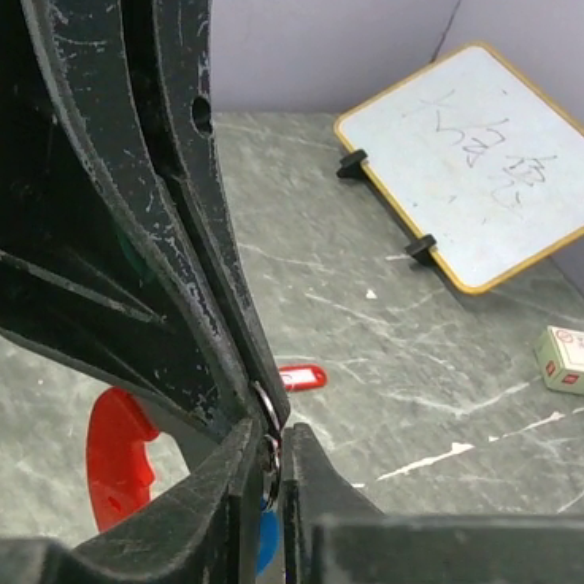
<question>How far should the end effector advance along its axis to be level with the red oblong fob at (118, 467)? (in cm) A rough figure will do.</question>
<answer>Roughly 2 centimeters.</answer>
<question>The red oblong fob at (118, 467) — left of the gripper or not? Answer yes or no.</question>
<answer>Yes.</answer>
